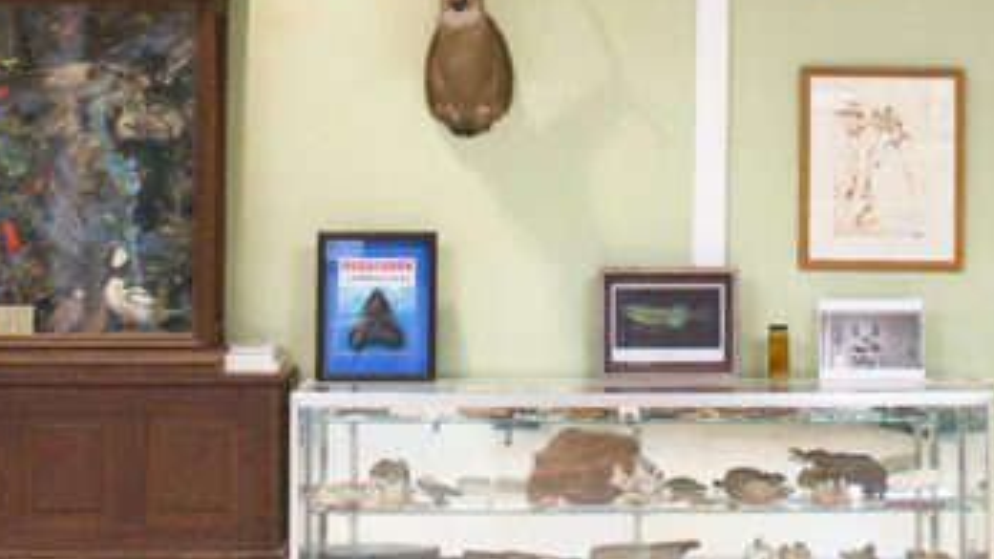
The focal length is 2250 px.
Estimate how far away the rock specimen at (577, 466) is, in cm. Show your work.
Edge pixels: (531, 466), (639, 466)
Actual span ~ 26.9 cm
Span in pixels = 639 - 531 = 108 px
Depth = focal length * actual span / span in pixels = 2250 * 26.9 / 108 = 560.4 cm
